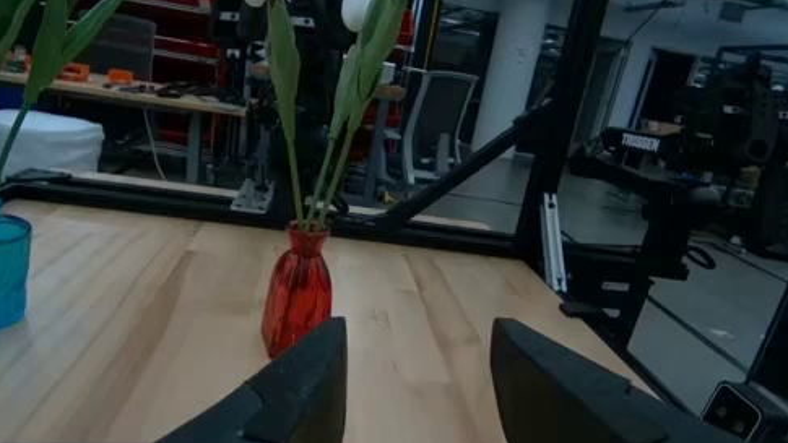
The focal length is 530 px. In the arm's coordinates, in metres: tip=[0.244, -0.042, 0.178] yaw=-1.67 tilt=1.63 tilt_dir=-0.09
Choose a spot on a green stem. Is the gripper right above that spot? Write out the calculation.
Green stem: pixel (26, 104)
Where the gripper would land: below the image
Error right in the image ≈ -0.279 m
Error up in the image ≈ 0.305 m
Image right, in the arm's axes = (cos(yaw), sin(yaw)) = (cos(-1.67), sin(-1.67)) = (-0.099, -0.995)
Image up, in the arm's axes = (-sin(yaw), cos(yaw)) = (0.995, -0.099)
Move = error right × image right + error up × image up = -0.279 × (-0.099, -0.995) + 0.305 × (0.995, -0.099) = (0.331, 0.247) m
Target = tip + move = (0.244, -0.042) + (0.331, 0.247) = (0.575, 0.205) m
Distance to move = √(0.331² + 0.247²) = 0.413 m
Lined up (within 0.02 m)? 0.413 ≥ 0.02, so no
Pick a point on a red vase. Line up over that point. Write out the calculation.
Red vase: pixel (298, 309)
Where the gripper would land: below the image
Error right in the image ≈ -0.055 m
Error up in the image ≈ 0.303 m
Image right, in the arm's axes = (cos(yaw), sin(yaw)) = (cos(-1.67), sin(-1.67)) = (-0.099, -0.995)
Image up, in the arm's axes = (-sin(yaw), cos(yaw)) = (0.995, -0.099)
Move = error right × image right + error up × image up = -0.055 × (-0.099, -0.995) + 0.303 × (0.995, -0.099) = (0.307, 0.025) m
Target = tip + move = (0.244, -0.042) + (0.307, 0.025) = (0.551, -0.017) m
Distance to move = √(0.307² + 0.025²) = 0.308 m
Already lined up (within 0.02 m)? 0.308 ≥ 0.02, so no
